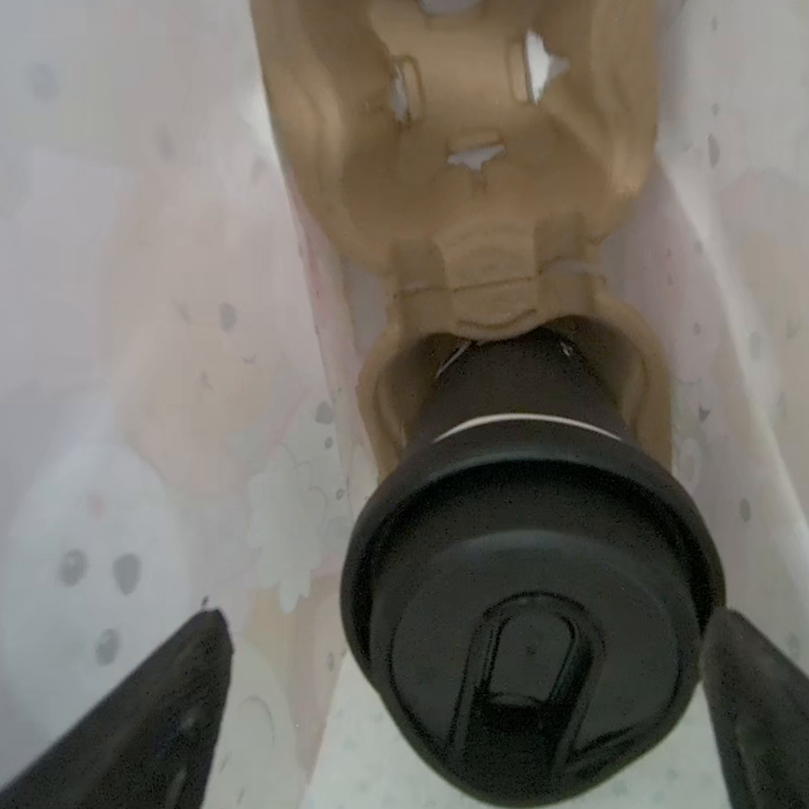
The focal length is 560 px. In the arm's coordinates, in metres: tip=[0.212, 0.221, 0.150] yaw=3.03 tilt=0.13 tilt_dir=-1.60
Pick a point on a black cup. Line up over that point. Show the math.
Black cup: at (535, 586)
Spot straight below the gripper: (465, 554)
Offset right in the picture ≈ 0.016 m
Offset up in the picture ≈ -0.007 m
Picture right, in the arm's axes = (cos(yaw), sin(yaw)) = (cos(3.03), sin(3.03)) = (-0.994, 0.111)
Picture up, in the arm's axes = (-sin(yaw), cos(yaw)) = (-0.111, -0.994)
Move = offset right × picture right + offset up × picture up = 0.016 × (-0.994, 0.111) + (-0.007) × (-0.111, -0.994) = (-0.015, 0.009) m
New position = tip + move = (0.212, 0.221) + (-0.015, 0.009) = (0.197, 0.230) m
Length of the move = √((-0.015)² + 0.009²) = 0.017 m
Lined up already (within 0.02 m)? 0.017 < 0.02, so yes
